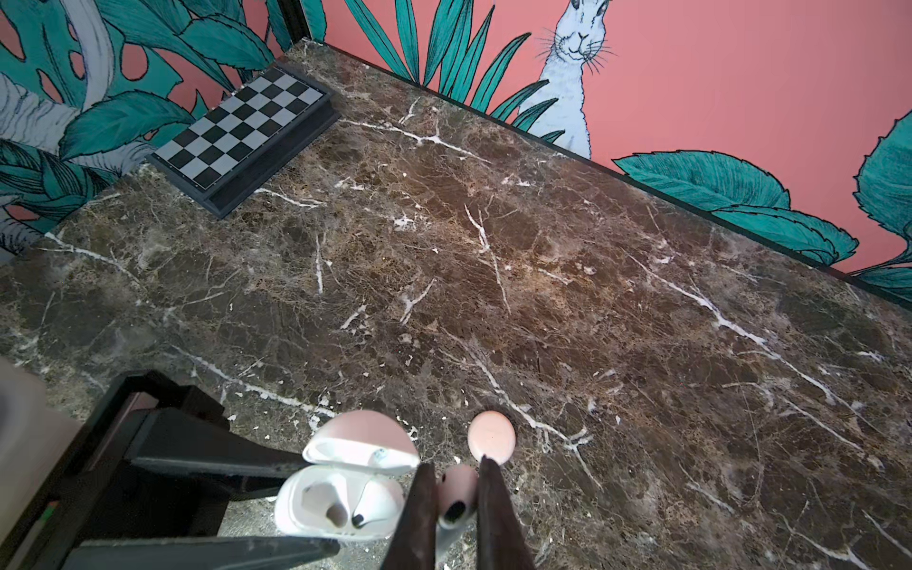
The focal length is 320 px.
[INFO] the chessboard @ x=280, y=111 length estimate: 24.8 cm
[INFO] straight-line distance the chessboard @ x=280, y=111 to the small whitish earbud @ x=381, y=501: 54.6 cm
[INFO] the chessboard @ x=280, y=111 physical width: 13.3 cm
